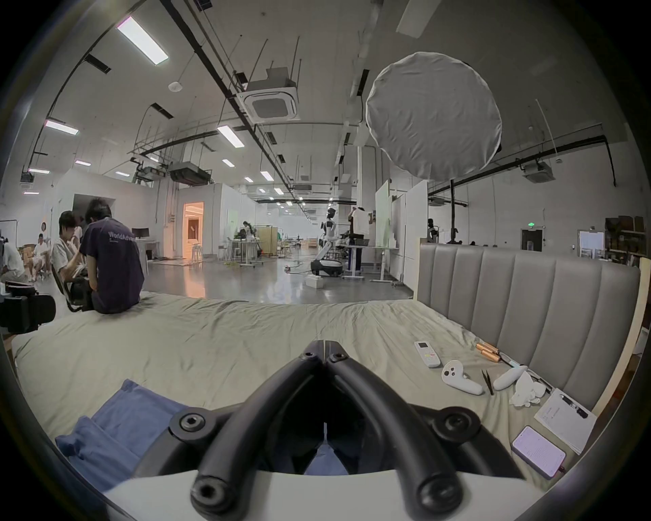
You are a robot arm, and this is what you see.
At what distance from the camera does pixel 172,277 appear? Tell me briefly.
The z-distance from the camera to pixel 172,277 is 355 cm.

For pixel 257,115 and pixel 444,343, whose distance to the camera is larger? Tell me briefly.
Between pixel 257,115 and pixel 444,343, the one lying at greater depth is pixel 257,115.

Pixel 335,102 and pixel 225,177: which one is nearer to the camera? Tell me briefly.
Comparing how far pixel 335,102 and pixel 225,177 are from the camera, the nearer is pixel 335,102.

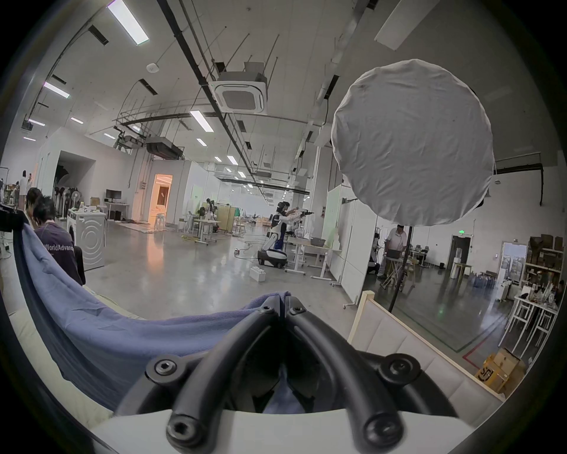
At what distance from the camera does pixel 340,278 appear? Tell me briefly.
The z-distance from the camera to pixel 340,278 is 319 cm.

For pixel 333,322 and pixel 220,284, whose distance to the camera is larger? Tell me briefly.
Between pixel 333,322 and pixel 220,284, the one lying at greater depth is pixel 220,284.

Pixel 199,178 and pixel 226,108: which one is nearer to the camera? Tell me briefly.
Comparing how far pixel 199,178 and pixel 226,108 are from the camera, the nearer is pixel 226,108.

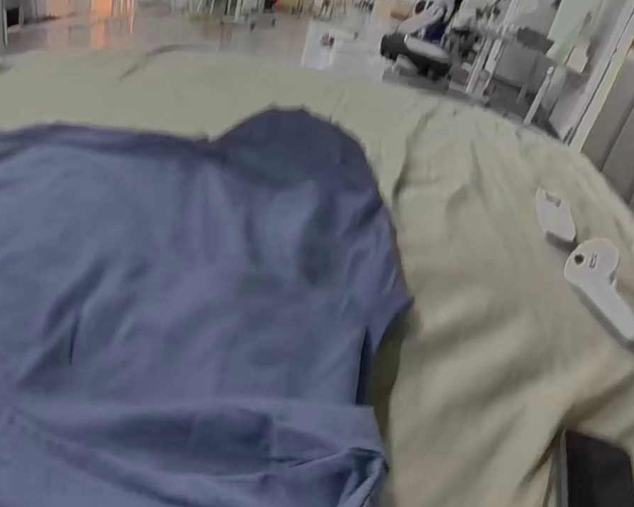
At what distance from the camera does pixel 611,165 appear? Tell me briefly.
The z-distance from the camera to pixel 611,165 is 75 cm.

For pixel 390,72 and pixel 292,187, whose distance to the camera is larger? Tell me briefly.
Between pixel 390,72 and pixel 292,187, the one lying at greater depth is pixel 390,72.

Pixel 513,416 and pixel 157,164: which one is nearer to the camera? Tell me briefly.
Comparing how far pixel 513,416 and pixel 157,164 are from the camera, the nearer is pixel 513,416.

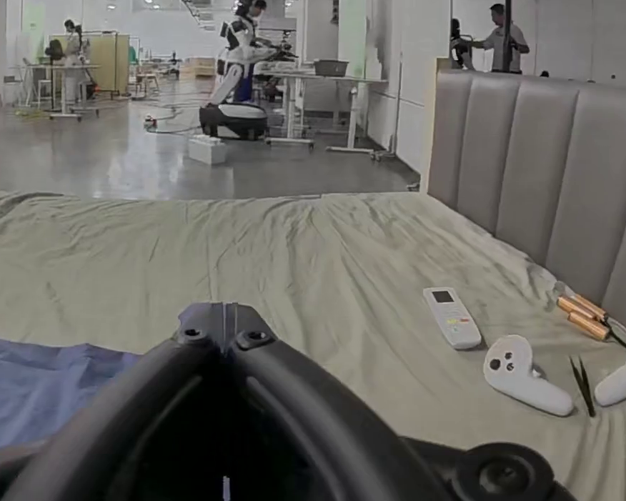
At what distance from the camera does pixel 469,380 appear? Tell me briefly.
The z-distance from the camera to pixel 469,380 is 48 cm.

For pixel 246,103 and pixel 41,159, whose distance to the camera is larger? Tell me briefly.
Between pixel 246,103 and pixel 41,159, the one lying at greater depth is pixel 246,103.

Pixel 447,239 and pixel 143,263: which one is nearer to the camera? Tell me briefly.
Comparing how far pixel 447,239 and pixel 143,263 are from the camera, the nearer is pixel 143,263.

